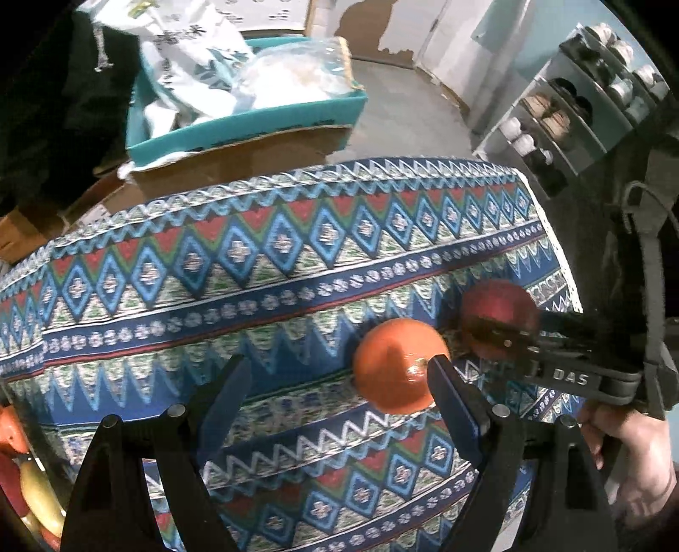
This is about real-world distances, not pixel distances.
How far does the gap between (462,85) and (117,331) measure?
175.0cm

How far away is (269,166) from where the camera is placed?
1.217 feet

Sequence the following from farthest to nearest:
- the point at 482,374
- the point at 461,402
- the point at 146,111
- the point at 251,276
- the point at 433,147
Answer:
the point at 433,147 > the point at 146,111 > the point at 482,374 > the point at 251,276 > the point at 461,402

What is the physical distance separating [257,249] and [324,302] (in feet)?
0.209

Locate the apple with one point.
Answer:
[501, 314]

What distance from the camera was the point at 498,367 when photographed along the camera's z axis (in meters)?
0.219

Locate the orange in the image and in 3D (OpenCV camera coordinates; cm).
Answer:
[394, 364], at (3.4, 4.7, 15.0)

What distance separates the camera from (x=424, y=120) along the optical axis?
95.6 cm

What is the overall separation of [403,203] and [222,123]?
236 mm

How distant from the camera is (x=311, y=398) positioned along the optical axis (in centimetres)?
17.3

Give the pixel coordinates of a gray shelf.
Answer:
(566, 108)

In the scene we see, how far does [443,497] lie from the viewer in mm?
155

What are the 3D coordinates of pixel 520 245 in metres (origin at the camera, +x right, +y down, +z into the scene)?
(0.234, -0.053, 0.272)

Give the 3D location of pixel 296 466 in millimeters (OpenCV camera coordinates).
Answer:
(-29, 128, 152)

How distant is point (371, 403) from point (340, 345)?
5.2 centimetres

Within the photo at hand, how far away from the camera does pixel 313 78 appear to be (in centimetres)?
29.8

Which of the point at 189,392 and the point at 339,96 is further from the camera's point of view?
the point at 339,96

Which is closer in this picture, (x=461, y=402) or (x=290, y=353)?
(x=461, y=402)

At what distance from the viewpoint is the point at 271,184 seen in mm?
186

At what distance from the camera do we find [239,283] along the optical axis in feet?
0.592

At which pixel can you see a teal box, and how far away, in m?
(254, 114), 0.261 m

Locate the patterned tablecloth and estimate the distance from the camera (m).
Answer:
(263, 271), 0.187 m
